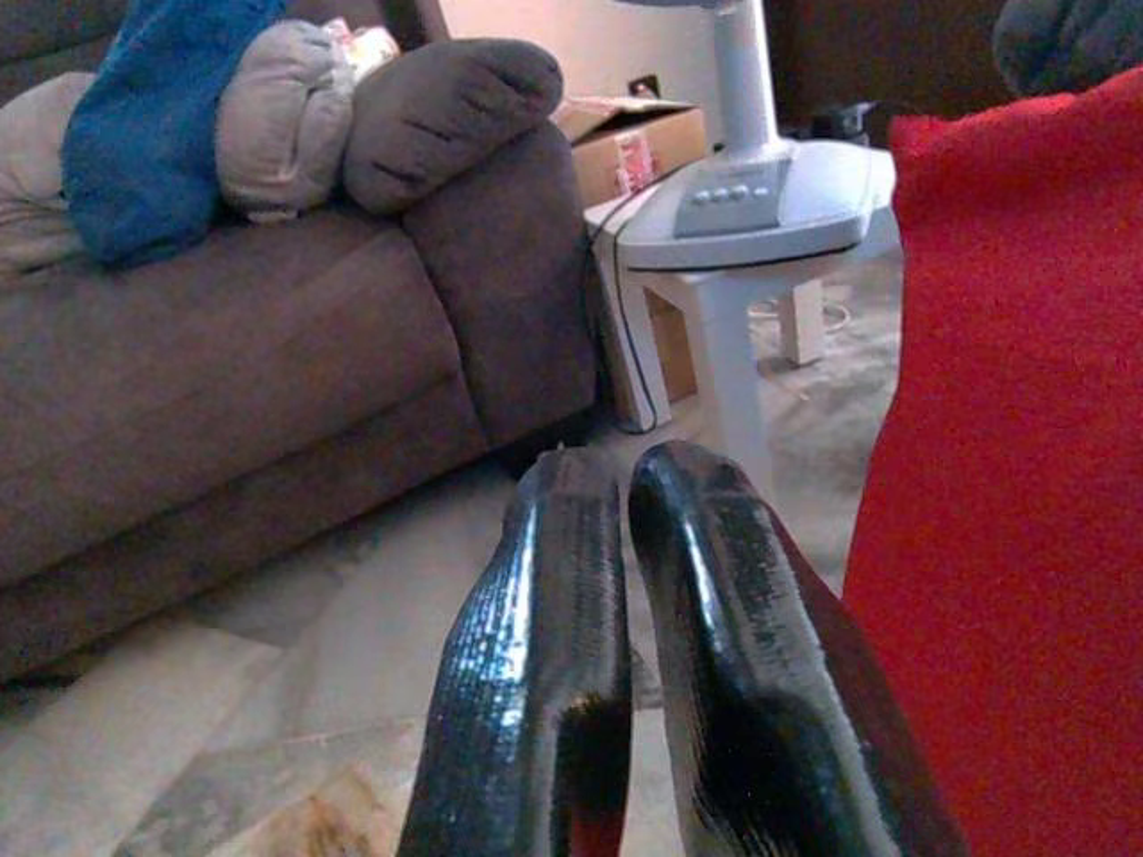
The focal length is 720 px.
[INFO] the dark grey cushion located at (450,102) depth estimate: 79 cm
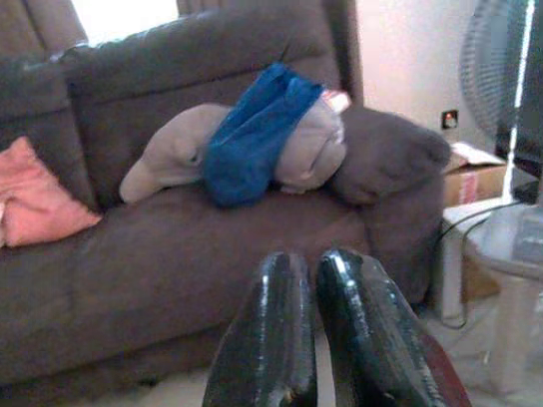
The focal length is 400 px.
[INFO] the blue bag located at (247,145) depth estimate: 96 cm
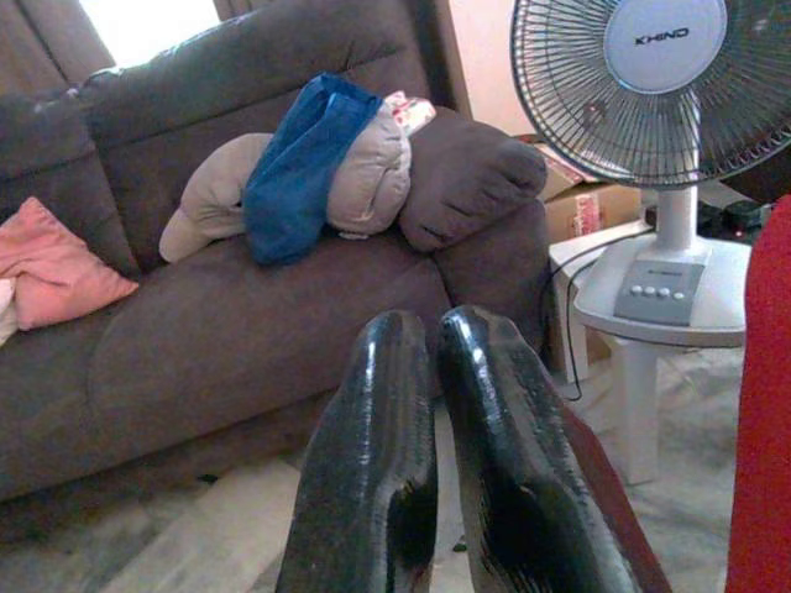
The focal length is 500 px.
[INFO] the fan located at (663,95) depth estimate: 54 cm
